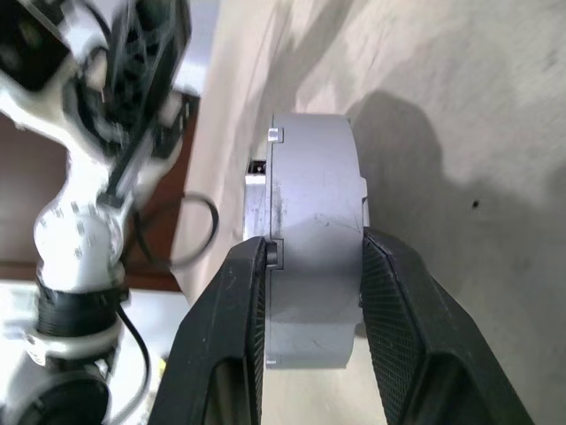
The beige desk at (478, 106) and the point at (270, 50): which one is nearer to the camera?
The beige desk at (478, 106).
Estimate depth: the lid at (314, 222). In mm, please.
92 mm.
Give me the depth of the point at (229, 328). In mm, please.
63 mm.
